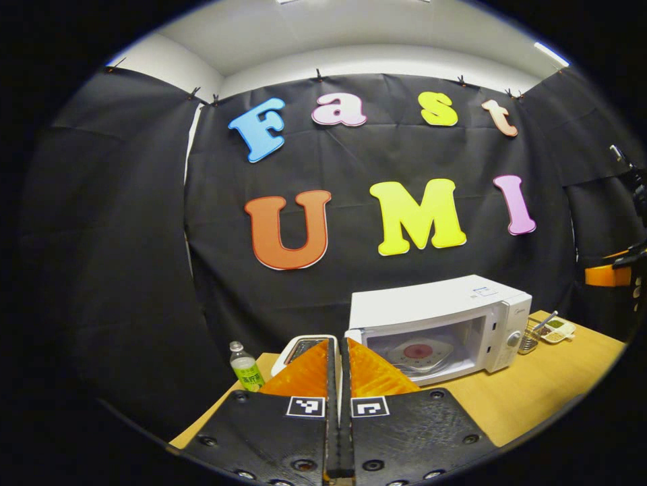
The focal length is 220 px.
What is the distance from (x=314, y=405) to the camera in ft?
0.20

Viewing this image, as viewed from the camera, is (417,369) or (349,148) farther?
(349,148)

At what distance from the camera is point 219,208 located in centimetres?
69.0

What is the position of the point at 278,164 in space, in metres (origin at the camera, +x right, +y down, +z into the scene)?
(-0.172, -0.325, 0.732)

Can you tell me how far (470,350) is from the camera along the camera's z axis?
0.37 m

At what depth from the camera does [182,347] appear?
1.793 ft

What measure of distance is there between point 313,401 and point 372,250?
2.172ft

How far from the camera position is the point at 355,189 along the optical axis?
72.1cm

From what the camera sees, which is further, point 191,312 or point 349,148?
point 349,148

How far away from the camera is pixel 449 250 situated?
0.67m

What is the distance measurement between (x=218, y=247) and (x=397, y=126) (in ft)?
2.77

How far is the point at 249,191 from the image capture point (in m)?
0.72

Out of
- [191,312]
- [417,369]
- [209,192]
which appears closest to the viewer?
[417,369]

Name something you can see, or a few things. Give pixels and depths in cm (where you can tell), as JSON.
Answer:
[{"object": "green-labelled bottle", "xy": [245, 368], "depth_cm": 36.3}, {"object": "microwave", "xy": [441, 314], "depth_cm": 33.4}, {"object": "white toaster", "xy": [301, 349]}]

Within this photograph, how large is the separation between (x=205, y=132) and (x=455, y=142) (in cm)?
105.2

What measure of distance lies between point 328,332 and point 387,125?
35.38 inches

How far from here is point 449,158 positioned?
686 mm

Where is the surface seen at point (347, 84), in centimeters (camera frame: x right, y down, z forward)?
(8.4, -82.9, 72.9)
